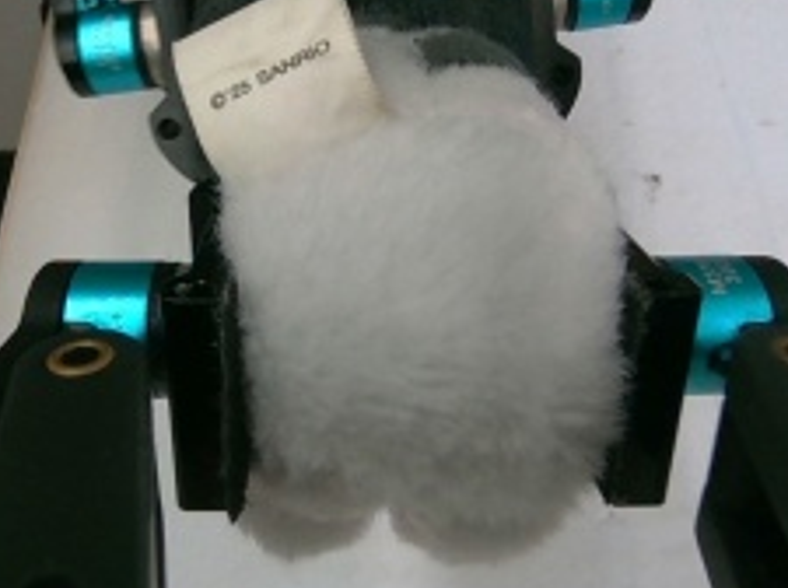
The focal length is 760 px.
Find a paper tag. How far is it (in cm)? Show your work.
Position in the image: (281, 96)
Edge pixels: (194, 117), (356, 43)
Apparent size = sqrt((356 - 194)^2 + (117 - 43)^2) = 178 px
True size ≈ 1.9 cm
Distance from the camera = focal length * true size / apparent size = 760 * 1.9 / 178 = 8.1 cm
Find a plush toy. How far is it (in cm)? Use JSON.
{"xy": [425, 243], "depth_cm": 7.0}
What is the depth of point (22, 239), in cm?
29.8
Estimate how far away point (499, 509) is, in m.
0.077
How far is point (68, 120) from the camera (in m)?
0.326
